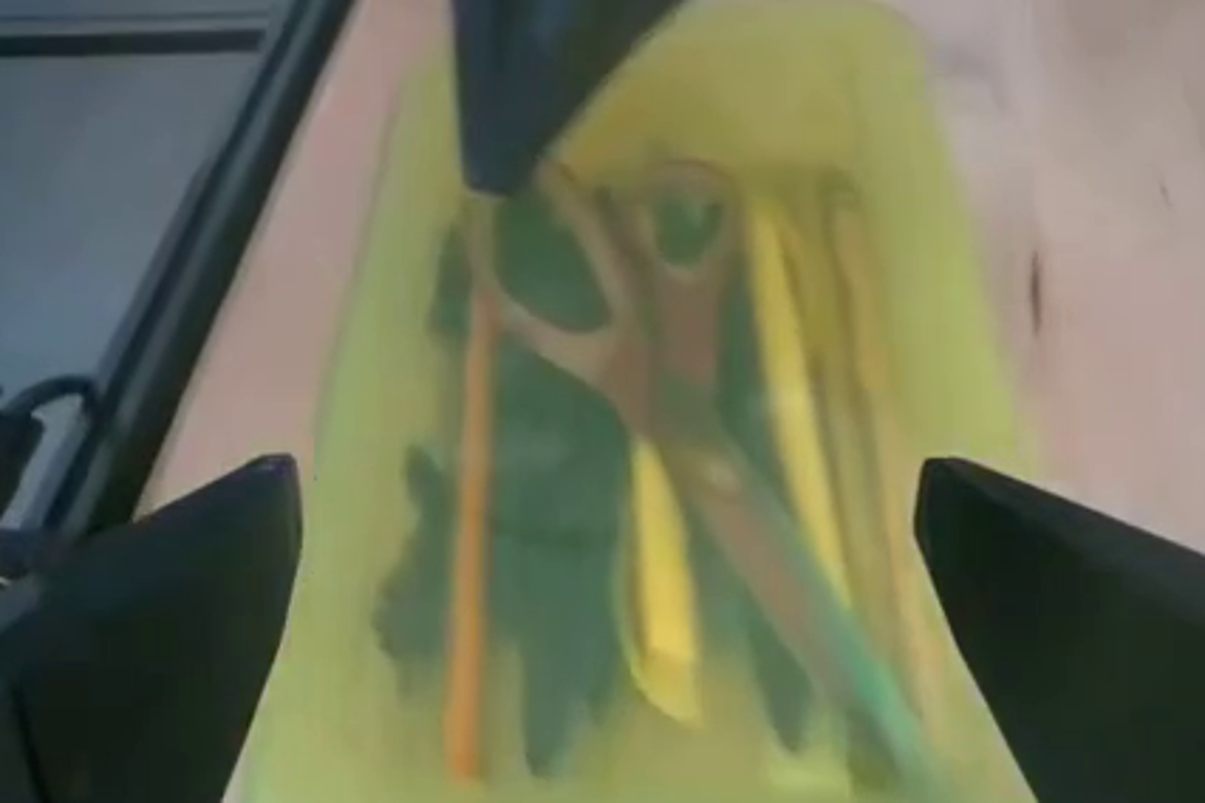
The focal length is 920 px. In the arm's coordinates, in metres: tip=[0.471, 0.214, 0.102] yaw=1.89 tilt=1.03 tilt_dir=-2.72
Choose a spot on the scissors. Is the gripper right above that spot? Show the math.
Scissors: pixel (643, 357)
Spot straight below the gripper: (674, 745)
Offset right in the image ≈ 0.001 m
Offset up in the image ≈ 0.096 m
Image right, in the arm's axes = (cos(yaw), sin(yaw)) = (cos(1.89), sin(1.89)) = (-0.314, 0.949)
Image up, in the arm's axes = (-sin(yaw), cos(yaw)) = (-0.949, -0.314)
Move = offset right × image right + offset up × image up = 0.001 × (-0.314, 0.949) + 0.096 × (-0.949, -0.314) = (-0.091, -0.029) m
New position = tip + move = (0.471, 0.214) + (-0.091, -0.029) = (0.380, 0.185) m
Distance to move = √((-0.091)² + (-0.029)²) = 0.096 m
Lined up (within 0.02 m)? 0.096 ≥ 0.02, so no
